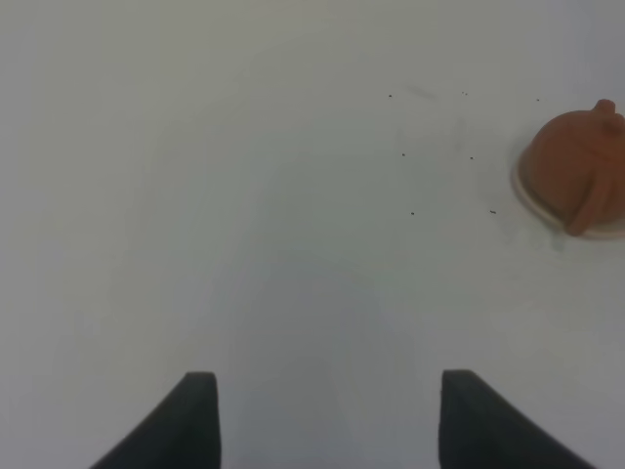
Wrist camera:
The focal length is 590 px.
**Question:** What's the camera's distance to the trivet at pixel (532, 200)?
**Answer:** Roughly 42.0 centimetres

**Question:** Is the camera more than 20 centimetres away from point (459, 37)?
**Answer:** Yes

**Question:** From this vantage point, how far off is the brown teapot at pixel (580, 166)?
**Answer:** Roughly 39.7 centimetres

**Question:** Can you tell how far point (106, 136) is from the camera?
**Answer:** Roughly 45.2 centimetres

**Question:** What is the distance between the camera and point (189, 286)?
**Answer:** Roughly 38.1 centimetres

**Question:** distance camera point (86, 337)
**Answer:** Roughly 35.8 centimetres

**Question:** So how far away from us is point (337, 366) in this picture?
**Answer:** Roughly 35.2 centimetres

